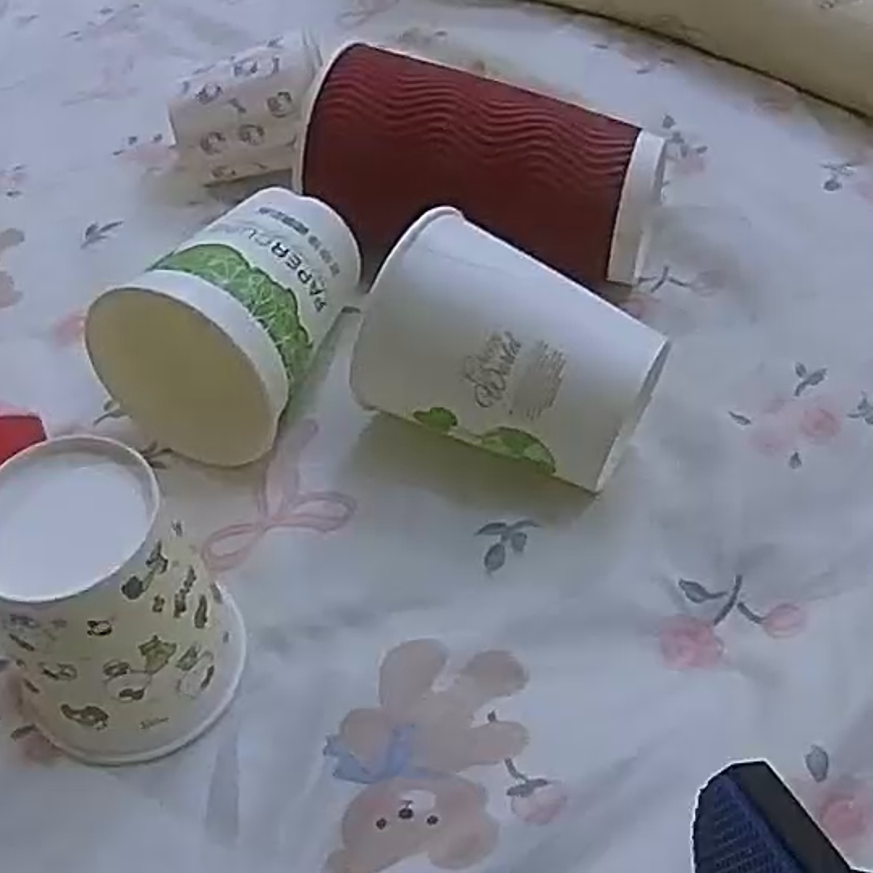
Going sideways from the left border of the picture to the cartoon-print cup seen at (112, 623), would the path cross the white cup seen at (508, 356)'s horizontal position?
Answer: no
Suppose the frame were flipped horizontally; would the white cup seen at (508, 356) then be rightward of the green-banded cup seen at (233, 340)?
Answer: no
If this photo were flipped top-to-bottom, which side of the small patterned cup seen at (241, 105) would the dark red cup seen at (484, 162) be on: left or right?
Answer: right
Towing the white cup seen at (508, 356) and the small patterned cup seen at (241, 105) away from the lens together, is the white cup seen at (508, 356) the trailing one?
Answer: yes
Hauling the dark red cup seen at (484, 162) over to the cartoon-print cup seen at (112, 623), which side of the dark red cup seen at (484, 162) is the trailing side, left or right?
Answer: right
